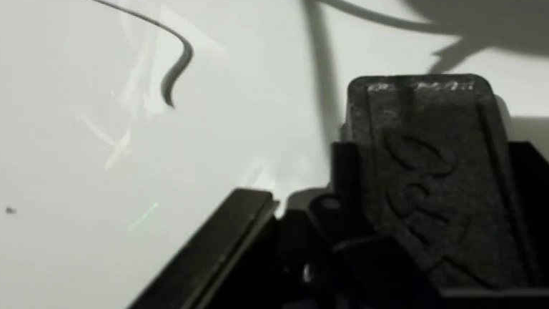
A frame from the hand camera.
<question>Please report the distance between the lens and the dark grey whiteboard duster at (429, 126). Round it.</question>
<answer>16 cm</answer>
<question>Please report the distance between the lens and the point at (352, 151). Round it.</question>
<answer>15 cm</answer>
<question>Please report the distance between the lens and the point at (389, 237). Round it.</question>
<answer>10 cm</answer>
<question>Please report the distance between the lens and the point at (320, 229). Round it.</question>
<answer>11 cm</answer>
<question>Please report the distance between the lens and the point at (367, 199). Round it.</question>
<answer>15 cm</answer>
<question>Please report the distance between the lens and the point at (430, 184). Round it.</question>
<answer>15 cm</answer>
